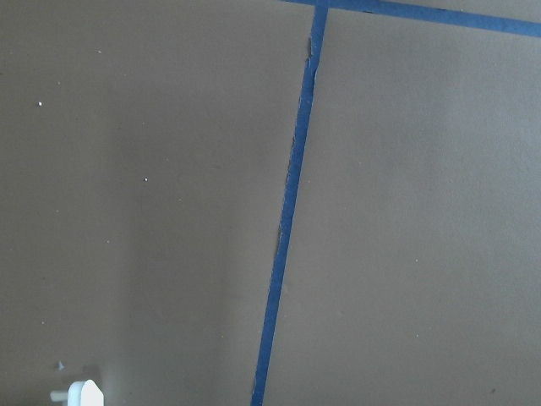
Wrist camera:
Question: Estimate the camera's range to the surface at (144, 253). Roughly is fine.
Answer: 329 millimeters.

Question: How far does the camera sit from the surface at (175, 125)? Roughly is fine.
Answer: 315 millimeters.

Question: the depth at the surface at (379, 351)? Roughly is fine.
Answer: 327 millimeters.

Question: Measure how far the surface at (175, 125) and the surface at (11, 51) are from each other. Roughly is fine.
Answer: 147 millimeters.

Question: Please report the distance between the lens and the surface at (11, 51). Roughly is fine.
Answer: 316 millimeters.

